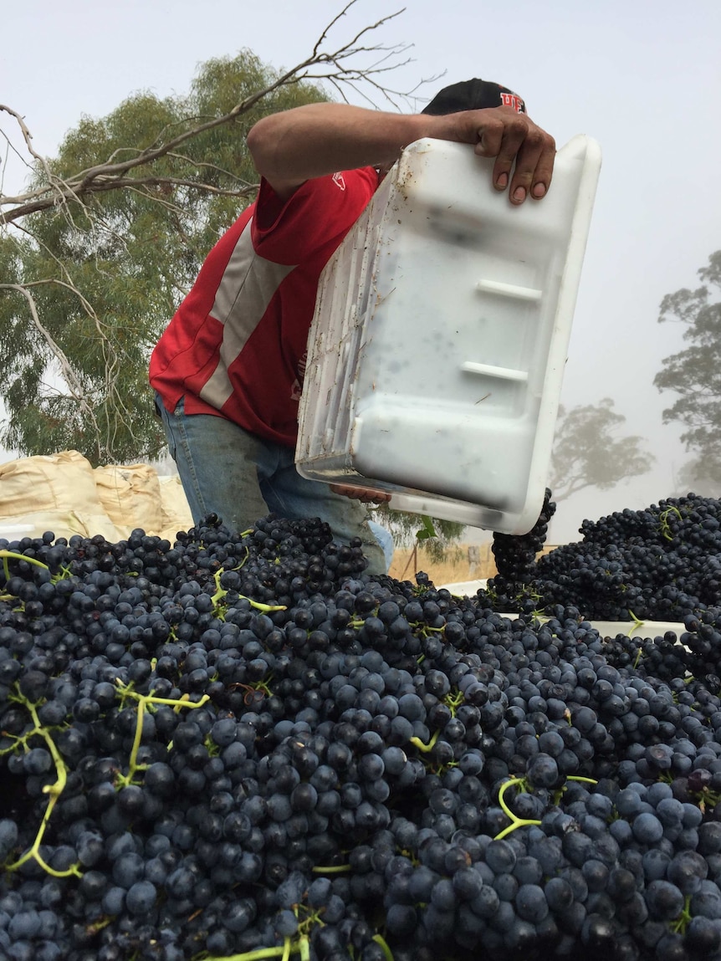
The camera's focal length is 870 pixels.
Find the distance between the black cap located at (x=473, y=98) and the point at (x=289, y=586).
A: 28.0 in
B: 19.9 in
A
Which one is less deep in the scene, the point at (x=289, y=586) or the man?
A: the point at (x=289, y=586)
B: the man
A
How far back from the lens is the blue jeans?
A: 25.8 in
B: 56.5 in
B
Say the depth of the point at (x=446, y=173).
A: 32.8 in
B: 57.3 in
A
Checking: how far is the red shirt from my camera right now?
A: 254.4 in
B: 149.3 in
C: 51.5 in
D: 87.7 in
C
